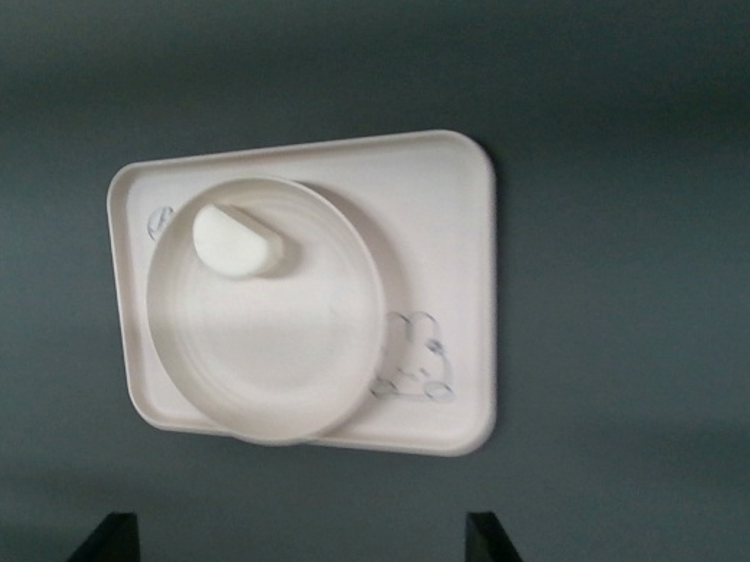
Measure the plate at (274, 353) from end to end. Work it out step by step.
Real span ≈ 19.9 cm
Edge pixels: (265, 177), (265, 441)
Span in the image = 441 − 177 = 264 px
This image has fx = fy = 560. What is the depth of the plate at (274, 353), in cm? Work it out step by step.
Depth = focal length × real span / span in the image = 560 × 19.9 / 264 = 42.2 cm
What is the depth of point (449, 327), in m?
0.382
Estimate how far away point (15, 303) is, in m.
0.515
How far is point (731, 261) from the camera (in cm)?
32.4
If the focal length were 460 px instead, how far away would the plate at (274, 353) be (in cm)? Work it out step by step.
Depth = focal length × real span / span in the image = 460 × 19.9 / 264 = 34.7 cm
